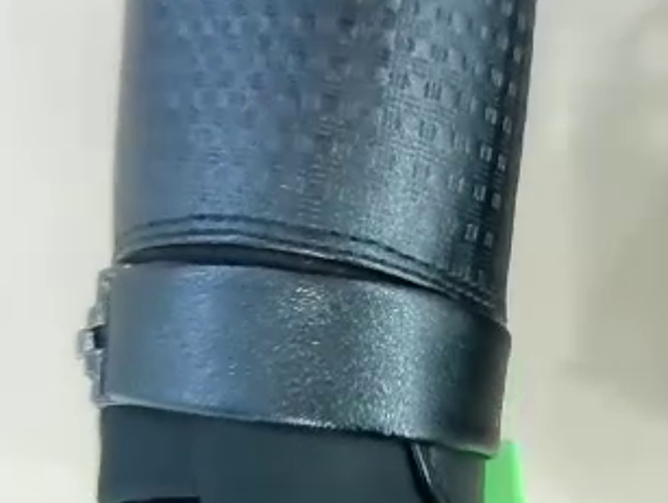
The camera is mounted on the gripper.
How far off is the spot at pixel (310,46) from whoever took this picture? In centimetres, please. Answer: Approx. 10 centimetres
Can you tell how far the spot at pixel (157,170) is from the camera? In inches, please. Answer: Approx. 4 inches
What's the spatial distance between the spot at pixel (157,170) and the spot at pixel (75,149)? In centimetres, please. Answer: Approx. 18 centimetres
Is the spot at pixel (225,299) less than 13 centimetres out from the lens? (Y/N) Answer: Y
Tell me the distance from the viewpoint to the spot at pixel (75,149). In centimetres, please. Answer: Approx. 27 centimetres
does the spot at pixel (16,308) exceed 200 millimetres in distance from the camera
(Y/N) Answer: Y
